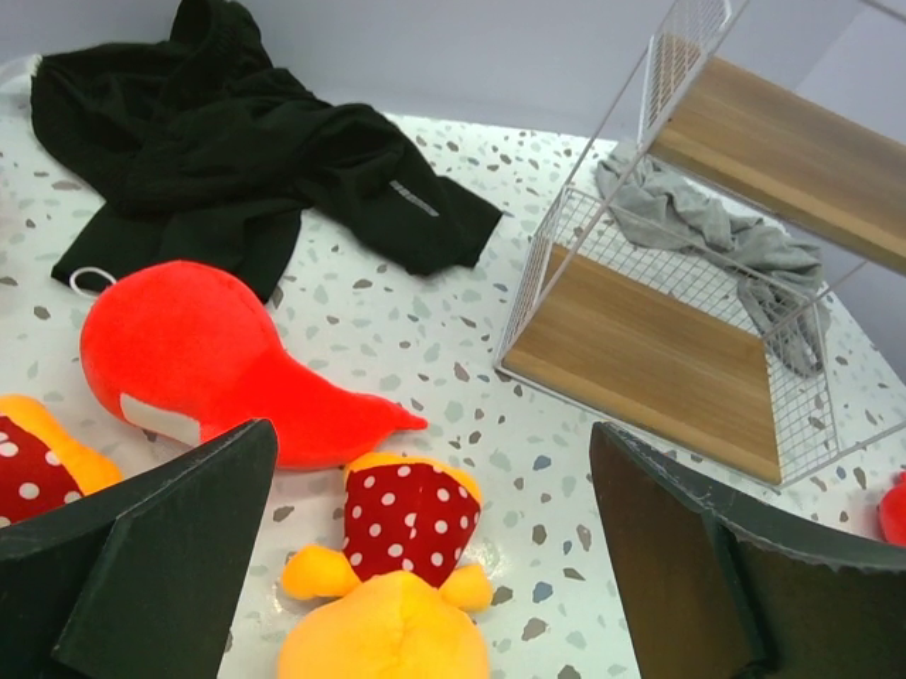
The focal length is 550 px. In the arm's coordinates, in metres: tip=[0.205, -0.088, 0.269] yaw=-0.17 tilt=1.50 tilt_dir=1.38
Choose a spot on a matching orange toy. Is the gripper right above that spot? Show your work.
Matching orange toy: pixel (398, 623)
Spot straight below the gripper: (336, 603)
Gap right in the image ~ 0.031 m
Gap up in the image ~ -0.013 m
Image right, in the arm's axes = (cos(yaw), sin(yaw)) = (cos(-0.17), sin(-0.17)) = (0.986, -0.169)
Image up, in the arm's axes = (-sin(yaw), cos(yaw)) = (0.169, 0.986)
Move = gap right * image right + gap up * image up = 0.031 * (0.986, -0.169) + (-0.013) * (0.169, 0.986) = (0.028, -0.018) m
Target = tip + move = (0.205, -0.088) + (0.028, -0.018) = (0.233, -0.106) m
Length of the move = sqrt(0.028**2 + (-0.018)**2) = 0.033 m
Lined up (within 0.02 m)? 0.033 >= 0.02, so no
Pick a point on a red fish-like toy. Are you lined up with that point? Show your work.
Red fish-like toy: pixel (187, 360)
Spot straight below the gripper: (336, 603)
Gap right in the image ~ -0.105 m
Gap up in the image ~ 0.117 m
Image right, in the arm's axes = (cos(yaw), sin(yaw)) = (cos(-0.17), sin(-0.17)) = (0.986, -0.169)
Image up, in the arm's axes = (-sin(yaw), cos(yaw)) = (0.169, 0.986)
Move = gap right * image right + gap up * image up = -0.105 * (0.986, -0.169) + 0.117 * (0.169, 0.986) = (-0.084, 0.133) m
Target = tip + move = (0.205, -0.088) + (-0.084, 0.133) = (0.121, 0.045) m
Length of the move = sqrt((-0.084)**2 + 0.133**2) = 0.157 m
Lined up (within 0.02 m)? 0.157 >= 0.02, so no
